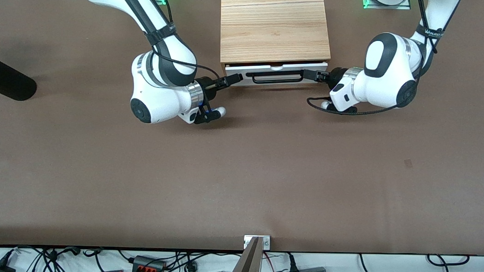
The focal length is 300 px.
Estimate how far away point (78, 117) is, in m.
1.109
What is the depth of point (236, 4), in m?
1.008
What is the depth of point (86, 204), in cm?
100.8
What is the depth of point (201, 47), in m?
1.202
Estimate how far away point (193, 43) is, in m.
1.209
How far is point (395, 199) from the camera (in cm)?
100.7
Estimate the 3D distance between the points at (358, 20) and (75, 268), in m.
1.343
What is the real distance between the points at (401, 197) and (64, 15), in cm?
148.2
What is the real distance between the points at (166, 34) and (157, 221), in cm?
63.9
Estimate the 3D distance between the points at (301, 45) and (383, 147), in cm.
47.1
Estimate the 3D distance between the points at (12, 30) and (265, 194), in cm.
121.6
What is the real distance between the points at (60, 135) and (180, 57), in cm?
71.3
